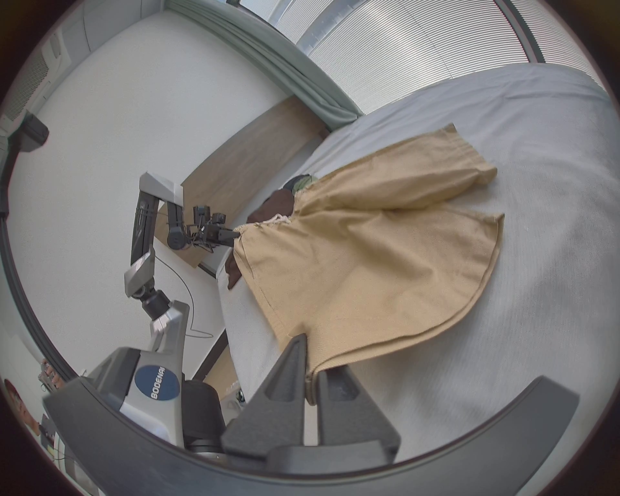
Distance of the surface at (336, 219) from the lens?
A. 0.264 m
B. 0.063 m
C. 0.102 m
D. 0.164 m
A
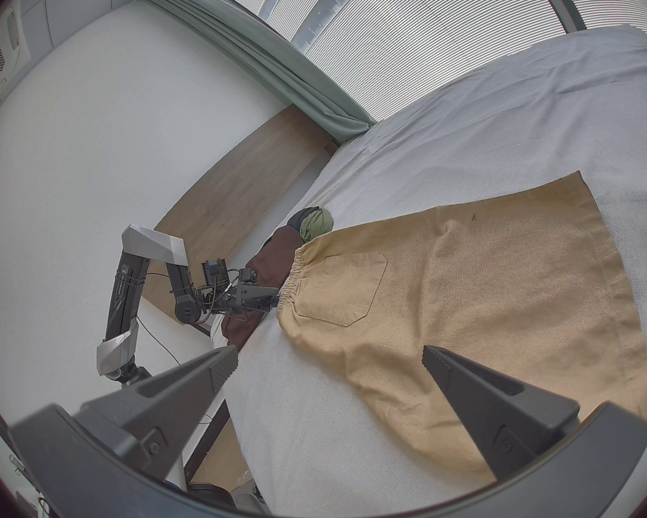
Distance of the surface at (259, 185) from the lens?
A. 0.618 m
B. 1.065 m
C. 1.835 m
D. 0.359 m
B
